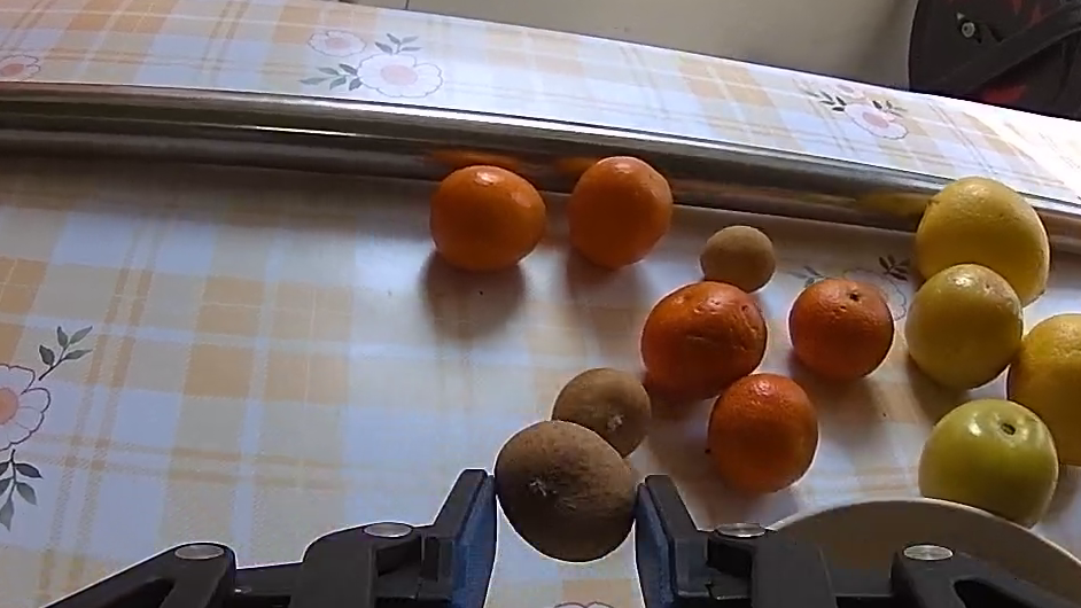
1. Suppose a pointer is wrongly resting on the lemon at (x=1076, y=371) instead of the brown kiwi at (x=566, y=484). To fix it, should it slide right or left in the picture?
left
2. When rendering a z-buffer whose values increase with distance from the camera, which has the smaller value, the small brown fruit at (x=738, y=256) or the brown kiwi at (x=566, y=484)?
the brown kiwi
3. Which direction, right or left in the image, do you nudge the small brown fruit at (x=738, y=256) to move it nearer the brown kiwi at (x=566, y=484)?
left
4. If you crop this photo a little at a time from the bottom edge, which of the small brown fruit at (x=738, y=256) or the brown kiwi at (x=566, y=484) gets cut off first?
the brown kiwi
5. Of the small brown fruit at (x=738, y=256) or the lemon at (x=1076, y=371), which one would someone be wrong to call the one on the right in this photo?
the small brown fruit
6. Which of the small brown fruit at (x=738, y=256) or the brown kiwi at (x=566, y=484) leaves more empty space between itself and the bottom of the image?
the small brown fruit
